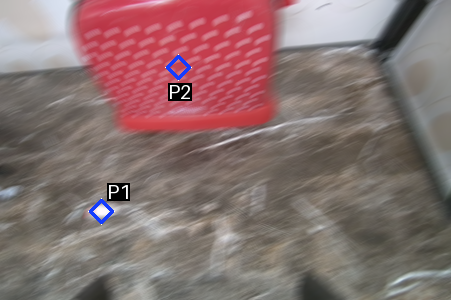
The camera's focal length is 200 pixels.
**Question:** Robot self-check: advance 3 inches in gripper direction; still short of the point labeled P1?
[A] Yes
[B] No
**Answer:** A

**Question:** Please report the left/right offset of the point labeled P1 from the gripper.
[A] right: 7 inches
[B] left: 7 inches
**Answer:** B

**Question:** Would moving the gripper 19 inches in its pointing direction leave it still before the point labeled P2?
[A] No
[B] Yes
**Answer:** A

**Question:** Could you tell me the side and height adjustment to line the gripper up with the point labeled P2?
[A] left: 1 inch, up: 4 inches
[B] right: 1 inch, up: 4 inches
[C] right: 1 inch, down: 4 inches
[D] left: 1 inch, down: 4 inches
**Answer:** A

